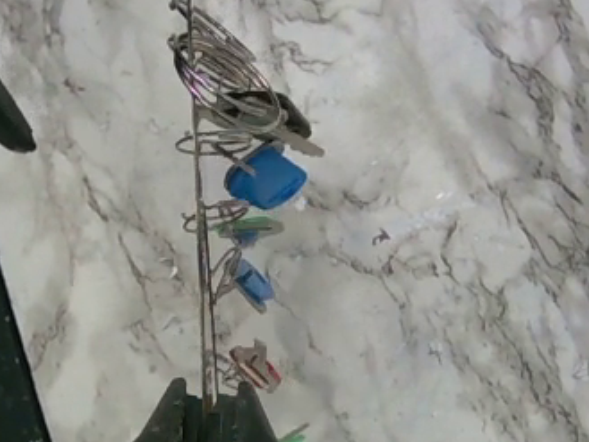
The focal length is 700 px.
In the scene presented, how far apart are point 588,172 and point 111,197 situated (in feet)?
0.812

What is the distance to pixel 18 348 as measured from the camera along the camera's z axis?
0.387 metres

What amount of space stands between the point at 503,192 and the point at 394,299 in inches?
2.95

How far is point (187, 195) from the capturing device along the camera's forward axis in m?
0.385

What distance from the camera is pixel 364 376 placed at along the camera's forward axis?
35.0 centimetres

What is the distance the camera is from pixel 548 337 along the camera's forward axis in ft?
1.113

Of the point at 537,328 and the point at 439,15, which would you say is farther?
the point at 439,15

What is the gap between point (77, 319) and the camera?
0.383 metres

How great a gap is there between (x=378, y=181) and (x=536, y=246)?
8.3cm

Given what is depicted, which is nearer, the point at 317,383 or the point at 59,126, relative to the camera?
the point at 317,383

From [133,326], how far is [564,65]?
25.8 cm

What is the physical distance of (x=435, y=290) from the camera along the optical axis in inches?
13.88

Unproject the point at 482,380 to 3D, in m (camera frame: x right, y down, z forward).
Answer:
(0.091, 0.078, 0.340)

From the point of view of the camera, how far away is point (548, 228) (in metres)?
0.349

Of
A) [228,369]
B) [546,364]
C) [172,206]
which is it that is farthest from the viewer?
[172,206]

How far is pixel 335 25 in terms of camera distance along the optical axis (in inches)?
15.32

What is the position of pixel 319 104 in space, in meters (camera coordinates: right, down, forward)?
(0.013, -0.060, 0.382)

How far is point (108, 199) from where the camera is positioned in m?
0.393

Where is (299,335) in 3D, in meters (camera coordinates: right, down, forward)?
(0.003, 0.059, 0.360)

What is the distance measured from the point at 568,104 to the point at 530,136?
0.077 ft

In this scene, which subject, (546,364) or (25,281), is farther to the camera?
(25,281)

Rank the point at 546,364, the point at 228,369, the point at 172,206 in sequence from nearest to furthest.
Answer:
the point at 546,364 < the point at 228,369 < the point at 172,206
